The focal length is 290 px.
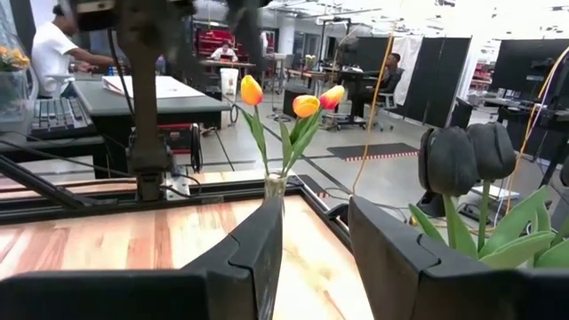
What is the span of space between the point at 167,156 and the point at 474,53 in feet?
19.20

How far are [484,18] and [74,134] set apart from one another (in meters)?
5.95

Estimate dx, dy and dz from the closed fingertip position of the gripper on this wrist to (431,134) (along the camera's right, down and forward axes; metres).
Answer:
(0.082, -0.036, 0.076)

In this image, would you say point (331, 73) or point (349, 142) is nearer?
point (349, 142)

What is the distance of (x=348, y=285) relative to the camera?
19.10 inches

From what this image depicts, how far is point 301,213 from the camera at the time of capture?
2.259 ft

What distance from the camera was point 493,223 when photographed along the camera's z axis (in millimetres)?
2413

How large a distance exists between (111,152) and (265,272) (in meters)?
0.96

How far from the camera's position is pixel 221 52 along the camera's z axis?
503.6 cm

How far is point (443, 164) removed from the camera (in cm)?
17.7

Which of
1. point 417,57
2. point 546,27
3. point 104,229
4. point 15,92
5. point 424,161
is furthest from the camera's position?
point 417,57

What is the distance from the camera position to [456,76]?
5101mm

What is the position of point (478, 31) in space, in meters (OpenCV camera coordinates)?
(3.230, -2.204, 4.829)

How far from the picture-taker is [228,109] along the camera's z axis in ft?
3.52

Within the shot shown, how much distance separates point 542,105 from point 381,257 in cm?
285.0

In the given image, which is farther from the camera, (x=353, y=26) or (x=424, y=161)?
(x=353, y=26)

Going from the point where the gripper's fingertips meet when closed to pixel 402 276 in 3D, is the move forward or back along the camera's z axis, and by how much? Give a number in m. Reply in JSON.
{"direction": "back", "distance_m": 0.044}

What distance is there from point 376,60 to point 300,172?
2.94 metres

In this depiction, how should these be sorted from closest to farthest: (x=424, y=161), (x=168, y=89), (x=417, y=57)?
(x=424, y=161) → (x=168, y=89) → (x=417, y=57)

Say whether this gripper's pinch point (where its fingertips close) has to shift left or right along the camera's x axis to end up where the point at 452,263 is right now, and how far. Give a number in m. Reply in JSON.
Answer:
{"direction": "right", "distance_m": 0.024}

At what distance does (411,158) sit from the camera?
3.91 meters

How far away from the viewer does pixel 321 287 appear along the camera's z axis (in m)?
0.48

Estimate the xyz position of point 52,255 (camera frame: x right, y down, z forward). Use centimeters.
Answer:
(-40.1, 16.0, 48.1)

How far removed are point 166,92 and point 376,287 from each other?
1222 millimetres

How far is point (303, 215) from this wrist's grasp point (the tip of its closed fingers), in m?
0.59

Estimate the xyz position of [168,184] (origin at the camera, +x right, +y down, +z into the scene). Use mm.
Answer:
(-292, 56, 697)

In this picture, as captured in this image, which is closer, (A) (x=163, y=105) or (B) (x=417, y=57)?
(A) (x=163, y=105)
